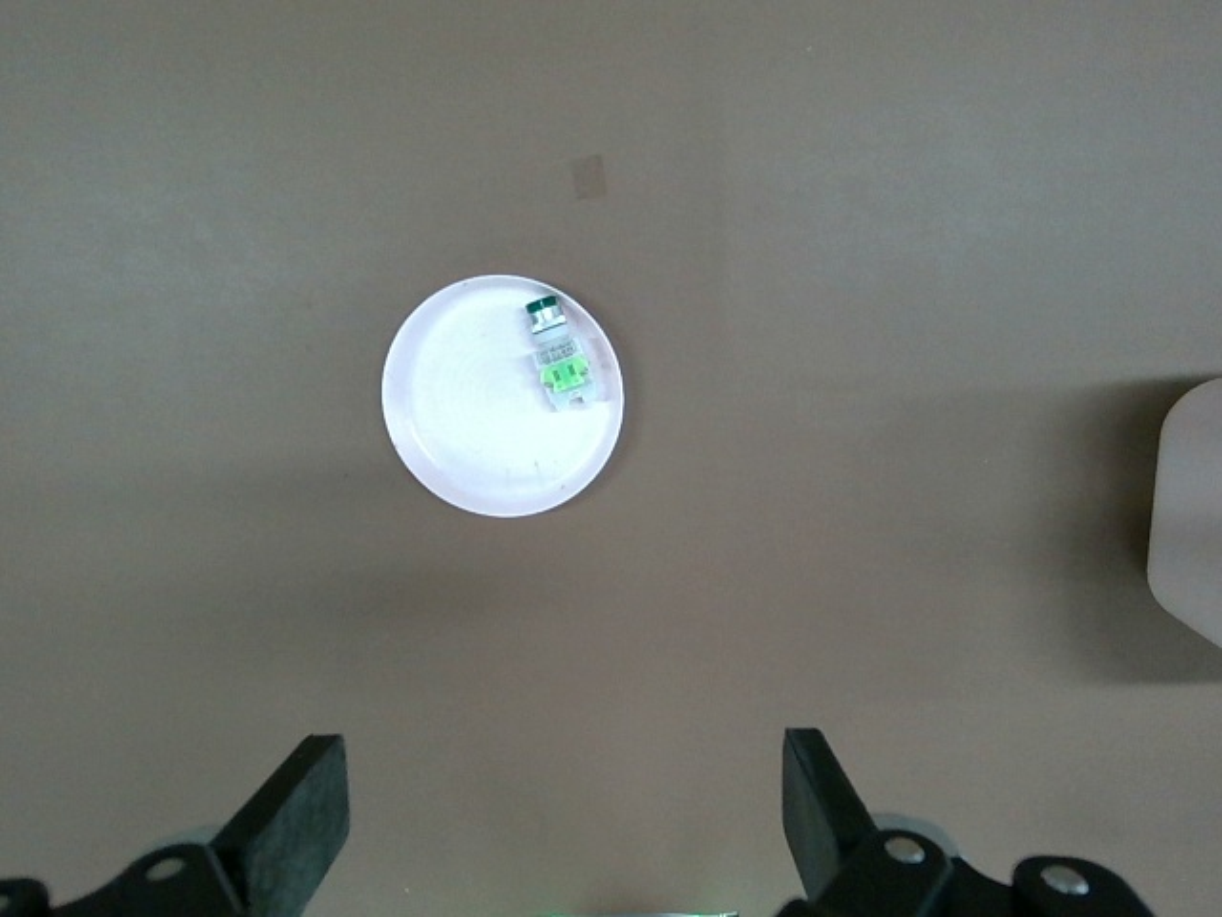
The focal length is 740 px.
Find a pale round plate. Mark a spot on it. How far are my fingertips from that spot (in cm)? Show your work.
Where the fingertips would meet: pixel (570, 746), depth ≈ 16.4 cm
Pale round plate: pixel (472, 421), depth ≈ 58.5 cm
Ahead = object depth - fingertip depth = 58.5 - 16.4 = 42.1 cm
Right of the fingertips ≈ -10.4 cm
Down from the fingertips ≈ -9.8 cm
Total distance = sqrt(ahead^2 + right^2 + down^2) = sqrt(42.1^2 + (-10.4)^2 + (-9.8)^2) = 44.5 cm
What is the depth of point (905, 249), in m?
0.555
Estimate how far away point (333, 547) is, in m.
0.610
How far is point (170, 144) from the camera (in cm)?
55.1
